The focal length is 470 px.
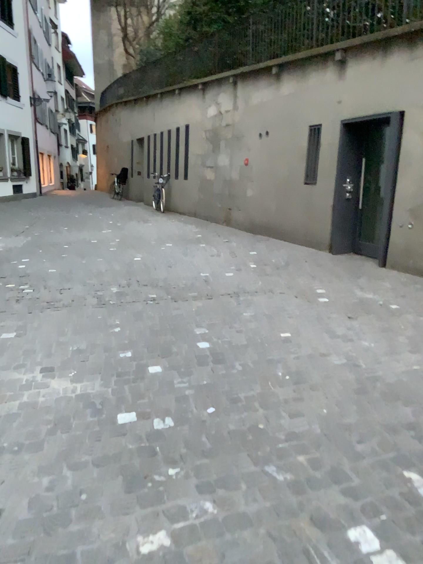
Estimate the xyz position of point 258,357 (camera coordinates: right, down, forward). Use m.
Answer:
(0.33, 0.57, 3.29)

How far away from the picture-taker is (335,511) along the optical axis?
178 centimetres

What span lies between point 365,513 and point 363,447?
1.49 ft

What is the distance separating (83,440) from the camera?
230cm

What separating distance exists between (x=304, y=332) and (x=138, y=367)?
1.40 metres

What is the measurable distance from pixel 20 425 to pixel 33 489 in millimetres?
588

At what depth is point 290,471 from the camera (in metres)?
2.02

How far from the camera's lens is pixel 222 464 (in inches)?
82.0

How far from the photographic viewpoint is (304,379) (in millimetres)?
2936

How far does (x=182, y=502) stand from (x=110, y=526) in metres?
0.29

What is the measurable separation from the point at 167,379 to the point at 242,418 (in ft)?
2.21

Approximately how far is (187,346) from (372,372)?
4.35 feet

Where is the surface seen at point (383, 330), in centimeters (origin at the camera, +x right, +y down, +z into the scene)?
(140, 44, 378)

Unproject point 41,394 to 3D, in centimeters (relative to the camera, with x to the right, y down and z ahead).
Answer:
(-101, 71, 279)

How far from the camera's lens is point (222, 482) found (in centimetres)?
196

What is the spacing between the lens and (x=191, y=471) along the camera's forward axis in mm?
2039

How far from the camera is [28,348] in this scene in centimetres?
351

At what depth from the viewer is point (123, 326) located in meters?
3.96
